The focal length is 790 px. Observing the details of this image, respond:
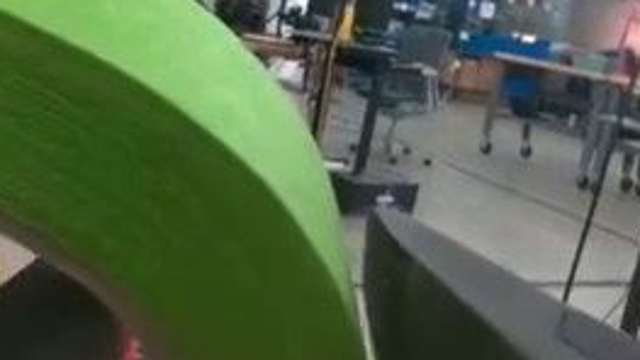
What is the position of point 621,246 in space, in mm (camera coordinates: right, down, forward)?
(1553, 336, 4533)

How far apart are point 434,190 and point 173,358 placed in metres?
5.027

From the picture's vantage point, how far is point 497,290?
0.085m

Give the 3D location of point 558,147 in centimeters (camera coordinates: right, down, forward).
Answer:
(161.2, -24.5, 582.4)

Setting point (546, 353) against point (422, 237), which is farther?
point (422, 237)

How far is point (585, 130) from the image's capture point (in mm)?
5749

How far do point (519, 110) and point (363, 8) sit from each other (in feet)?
5.699

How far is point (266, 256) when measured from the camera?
0.251ft

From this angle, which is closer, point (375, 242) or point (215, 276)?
point (215, 276)

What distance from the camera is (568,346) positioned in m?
0.074

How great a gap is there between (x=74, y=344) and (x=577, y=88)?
5899mm

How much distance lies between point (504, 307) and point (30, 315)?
4.5 centimetres

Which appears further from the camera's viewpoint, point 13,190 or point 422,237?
point 422,237

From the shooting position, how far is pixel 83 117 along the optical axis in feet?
0.216

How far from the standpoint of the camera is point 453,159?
578.3 centimetres

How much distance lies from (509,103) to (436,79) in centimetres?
62.9

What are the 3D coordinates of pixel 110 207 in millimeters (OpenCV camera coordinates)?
(-19, 3, 71)

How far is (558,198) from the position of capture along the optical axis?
17.908 feet

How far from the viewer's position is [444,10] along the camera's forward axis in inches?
211.81

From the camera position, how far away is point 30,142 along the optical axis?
0.066 m

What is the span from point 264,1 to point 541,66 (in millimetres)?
1885
